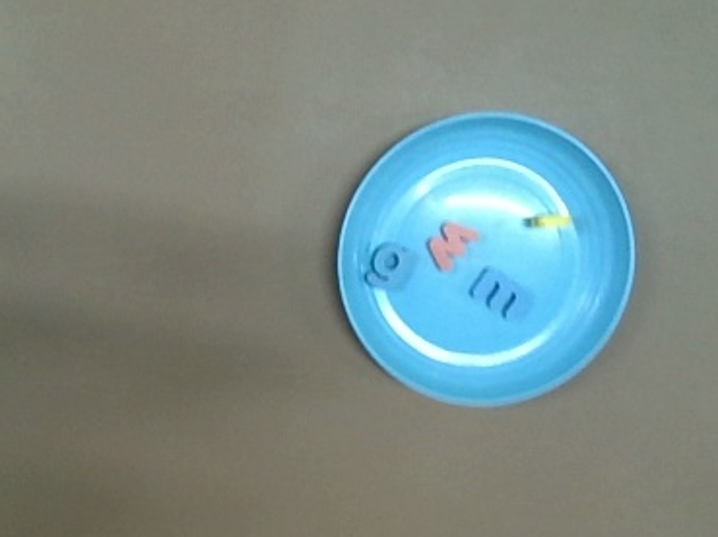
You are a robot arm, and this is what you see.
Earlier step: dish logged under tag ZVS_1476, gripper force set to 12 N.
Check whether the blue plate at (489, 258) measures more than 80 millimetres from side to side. Yep.
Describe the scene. A round blue dish sits on a plain brownish surface, right of centre. Inside it are a few small letter-shaped pieces and a small yellow item. The rest of the surface looks empty, with a soft shadow on the left.
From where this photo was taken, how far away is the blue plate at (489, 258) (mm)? ~521 millimetres.
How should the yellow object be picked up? Gently, with a narrow pinch grip.
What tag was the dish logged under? The dish was logged under tag ZVS_1476.
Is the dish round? Yes, it's round.
